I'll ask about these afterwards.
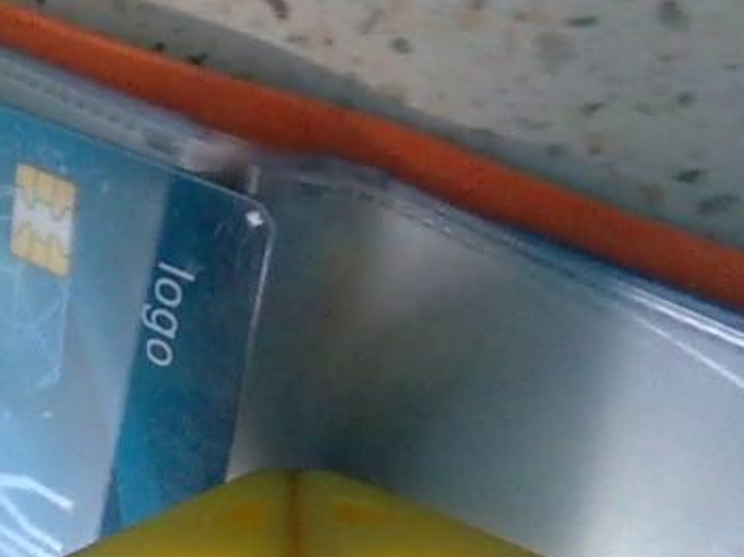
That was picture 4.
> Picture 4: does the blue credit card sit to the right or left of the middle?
Left.
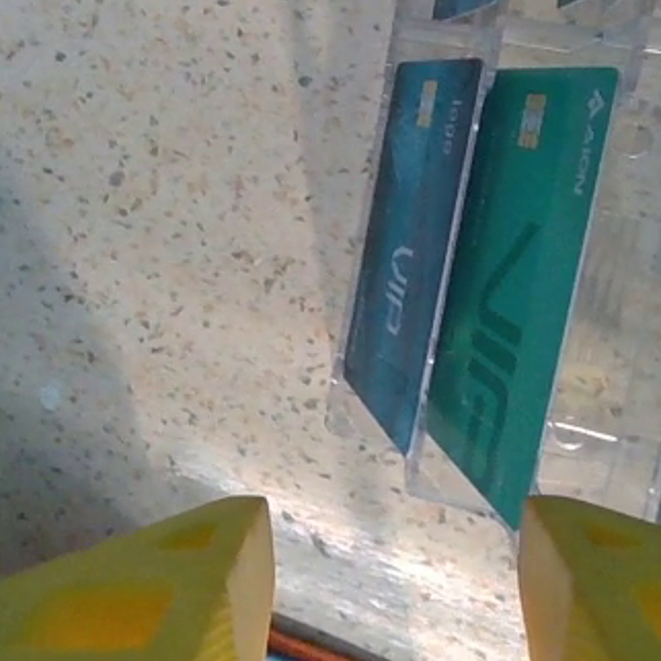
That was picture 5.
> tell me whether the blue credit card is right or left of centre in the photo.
Right.
